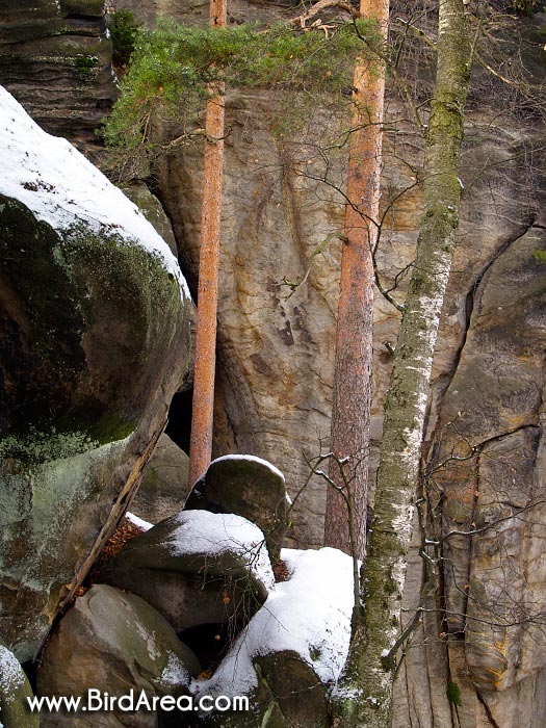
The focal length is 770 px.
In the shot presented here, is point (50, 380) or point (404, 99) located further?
point (404, 99)

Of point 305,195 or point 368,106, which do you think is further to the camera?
point 305,195

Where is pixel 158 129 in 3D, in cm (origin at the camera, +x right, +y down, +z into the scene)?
(-172, -353, 1166)

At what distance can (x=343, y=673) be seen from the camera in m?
4.42

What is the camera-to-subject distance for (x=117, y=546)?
6.48 meters

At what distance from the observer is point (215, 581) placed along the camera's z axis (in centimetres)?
584

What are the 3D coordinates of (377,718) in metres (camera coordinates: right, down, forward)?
(0.57, 1.95, 4.26)

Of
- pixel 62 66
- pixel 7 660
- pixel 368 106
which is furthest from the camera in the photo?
pixel 62 66

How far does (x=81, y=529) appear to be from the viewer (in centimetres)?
514

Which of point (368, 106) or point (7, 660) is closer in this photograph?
point (7, 660)

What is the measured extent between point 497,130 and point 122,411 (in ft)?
32.6

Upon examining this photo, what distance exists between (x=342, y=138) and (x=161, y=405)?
606cm

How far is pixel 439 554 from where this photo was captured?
5008mm

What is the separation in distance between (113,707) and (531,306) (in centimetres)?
921

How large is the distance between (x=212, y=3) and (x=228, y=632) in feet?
25.8

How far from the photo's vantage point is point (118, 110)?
9.28 metres

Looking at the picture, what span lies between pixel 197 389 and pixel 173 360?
179 inches

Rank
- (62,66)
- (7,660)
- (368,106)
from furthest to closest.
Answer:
(62,66), (368,106), (7,660)

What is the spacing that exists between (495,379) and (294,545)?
156 inches

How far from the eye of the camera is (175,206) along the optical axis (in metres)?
11.9

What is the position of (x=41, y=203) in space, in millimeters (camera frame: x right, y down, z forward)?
(-1242, -860, 4145)

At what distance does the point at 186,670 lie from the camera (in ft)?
17.9

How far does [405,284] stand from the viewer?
12.4 meters
